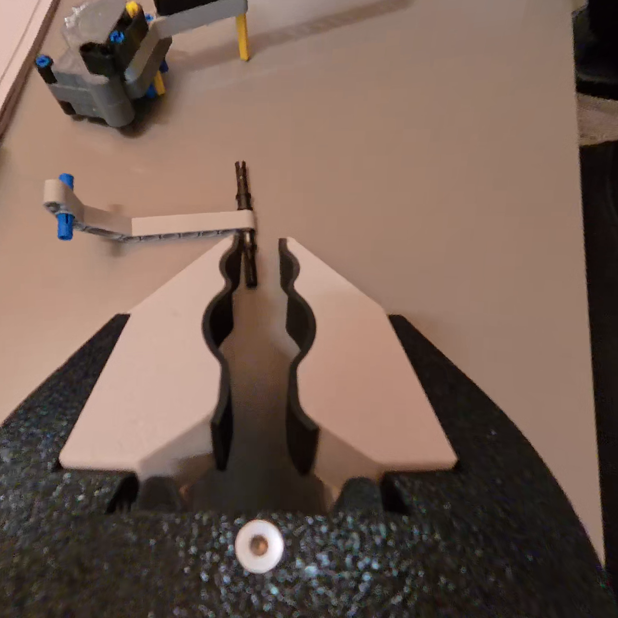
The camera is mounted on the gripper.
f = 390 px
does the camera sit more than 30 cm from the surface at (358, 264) No.
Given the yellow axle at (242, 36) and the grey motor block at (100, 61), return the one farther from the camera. The yellow axle.
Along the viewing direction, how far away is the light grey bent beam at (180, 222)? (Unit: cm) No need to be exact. 15 cm.
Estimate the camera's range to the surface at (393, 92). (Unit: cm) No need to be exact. 19 cm.
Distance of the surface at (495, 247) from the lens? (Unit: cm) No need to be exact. 18 cm.
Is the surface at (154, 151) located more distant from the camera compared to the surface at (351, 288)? Yes.
